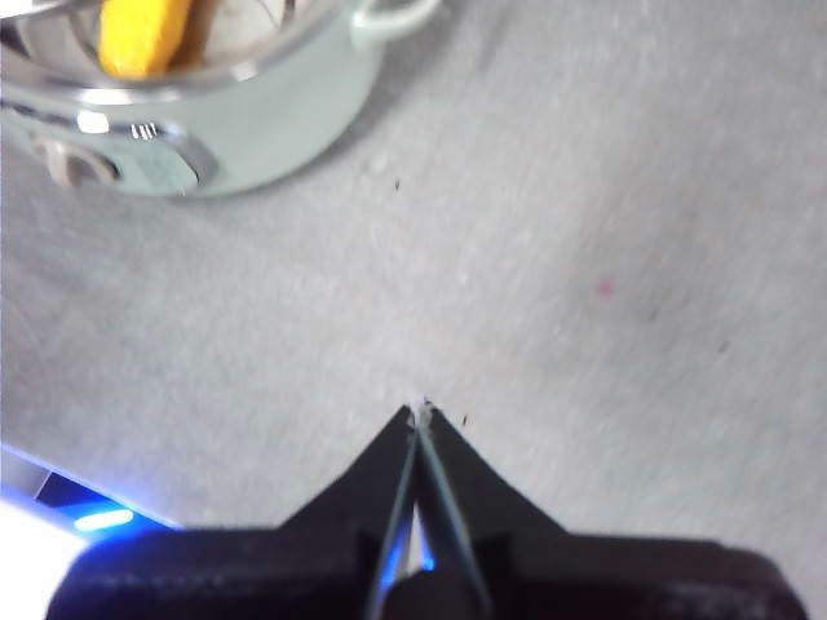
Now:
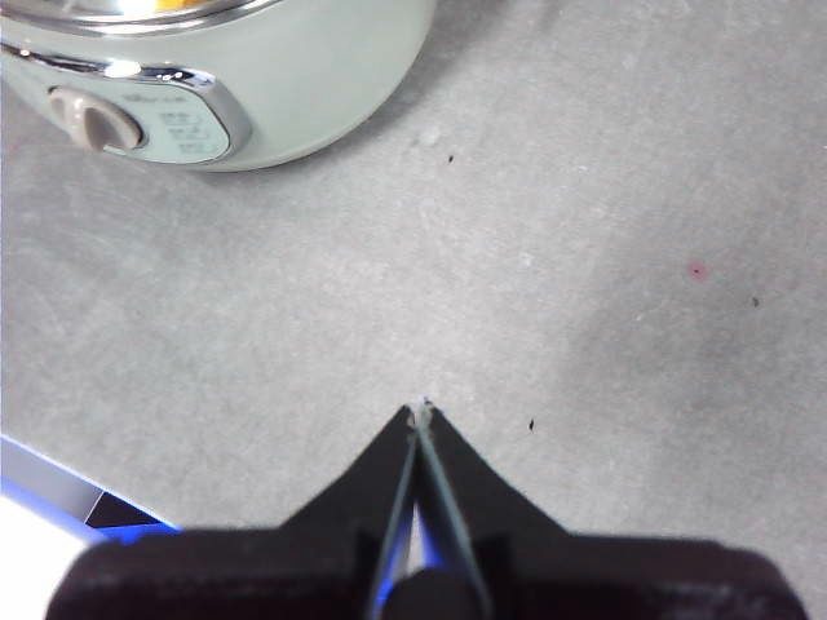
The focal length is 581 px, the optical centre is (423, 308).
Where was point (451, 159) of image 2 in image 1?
[397, 186]
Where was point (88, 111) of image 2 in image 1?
[69, 156]
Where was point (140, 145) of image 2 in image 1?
[114, 180]
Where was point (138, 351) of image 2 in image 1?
[109, 359]
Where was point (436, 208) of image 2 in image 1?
[383, 230]
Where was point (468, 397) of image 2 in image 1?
[410, 398]
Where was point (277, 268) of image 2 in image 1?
[238, 282]
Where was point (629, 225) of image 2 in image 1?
[551, 249]
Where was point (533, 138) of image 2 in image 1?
[470, 169]
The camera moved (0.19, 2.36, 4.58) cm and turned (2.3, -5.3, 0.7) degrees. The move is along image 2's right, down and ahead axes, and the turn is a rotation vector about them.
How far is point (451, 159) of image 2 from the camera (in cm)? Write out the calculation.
Match in image 1: (397, 186)
Lens distortion: small
With the camera's turn undone = (397, 186) rotated by (-2.3, 5.3, -0.7) degrees = (449, 210)
Disparity in y = 210 - 159 = 51 px
Pixels from centre = 210 - 308 = -98 px
Depth = (focal length * move down - pixels from centre * move ahead) / disparity = (581 * 2.36 - (-98) * 4.58) / 51 = (1371.16 - (-448.84)) / 51 = 1820 / 51 = 35.7 cm
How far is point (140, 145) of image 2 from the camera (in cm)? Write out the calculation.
Match in image 1: (114, 180)
Lens distortion: small
With the camera's turn undone = (114, 180) rotated by (-2.3, 5.3, -0.7) degrees = (181, 212)
Disparity in y = 212 - 145 = 67 px
Pixels from centre = 212 - 308 = -96 px
Depth = (focal length * move down - pixels from centre * move ahead) / disparity = (581 * 2.36 - (-96) * 4.58) / 67 = (1371.16 - (-439.68)) / 67 = 1810.84 / 67 = 27.0 cm
